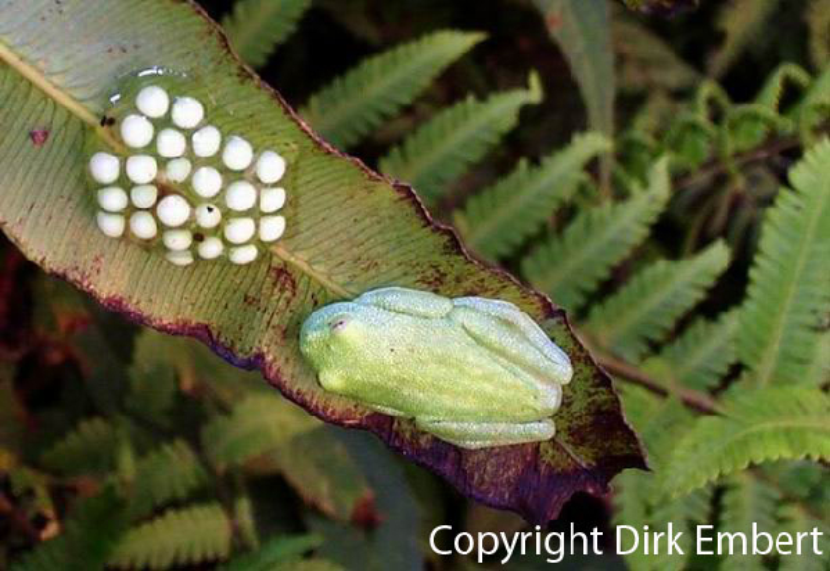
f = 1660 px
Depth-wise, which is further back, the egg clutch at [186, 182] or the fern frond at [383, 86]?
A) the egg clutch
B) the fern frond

B)

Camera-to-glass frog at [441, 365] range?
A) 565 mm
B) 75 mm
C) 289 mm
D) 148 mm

D)

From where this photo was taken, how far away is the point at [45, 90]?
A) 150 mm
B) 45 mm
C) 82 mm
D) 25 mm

A)

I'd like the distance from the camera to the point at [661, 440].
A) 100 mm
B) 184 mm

B)

